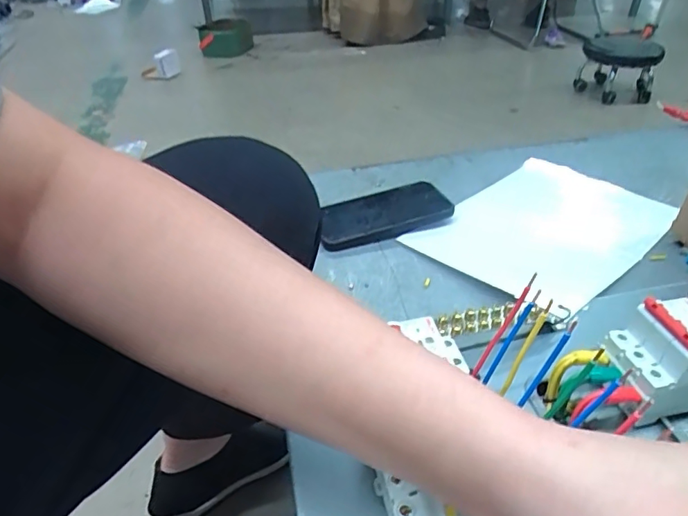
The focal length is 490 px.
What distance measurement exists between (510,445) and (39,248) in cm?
23.3

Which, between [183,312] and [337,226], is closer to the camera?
[183,312]

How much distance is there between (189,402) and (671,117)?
0.937 m

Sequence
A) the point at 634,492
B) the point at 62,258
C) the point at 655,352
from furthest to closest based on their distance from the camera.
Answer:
1. the point at 655,352
2. the point at 62,258
3. the point at 634,492

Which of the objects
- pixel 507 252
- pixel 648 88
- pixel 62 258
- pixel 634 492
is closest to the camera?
pixel 634 492

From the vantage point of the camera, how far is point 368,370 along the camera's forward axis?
213 millimetres

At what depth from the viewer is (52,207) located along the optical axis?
24.7 centimetres

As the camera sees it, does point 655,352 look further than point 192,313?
Yes

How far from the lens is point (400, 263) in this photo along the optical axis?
54.1cm

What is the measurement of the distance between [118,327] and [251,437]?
53.9 cm

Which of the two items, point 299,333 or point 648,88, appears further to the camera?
point 648,88

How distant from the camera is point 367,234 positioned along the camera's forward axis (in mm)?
575

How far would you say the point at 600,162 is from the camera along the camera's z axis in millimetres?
786

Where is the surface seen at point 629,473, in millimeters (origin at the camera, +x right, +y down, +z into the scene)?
(109, 82, 178)

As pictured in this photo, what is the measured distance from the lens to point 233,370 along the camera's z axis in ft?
0.751

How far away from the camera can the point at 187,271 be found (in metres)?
0.237

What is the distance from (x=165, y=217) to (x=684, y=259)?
55.8 cm

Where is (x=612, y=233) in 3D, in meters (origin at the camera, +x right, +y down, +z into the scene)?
(0.336, -0.031, 0.598)

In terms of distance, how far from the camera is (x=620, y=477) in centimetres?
17.7

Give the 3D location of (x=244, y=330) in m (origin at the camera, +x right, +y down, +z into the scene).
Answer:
(-0.045, 0.033, 0.224)

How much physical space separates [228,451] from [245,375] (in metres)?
0.562

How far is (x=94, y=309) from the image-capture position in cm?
24.7

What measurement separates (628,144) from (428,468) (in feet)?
2.552
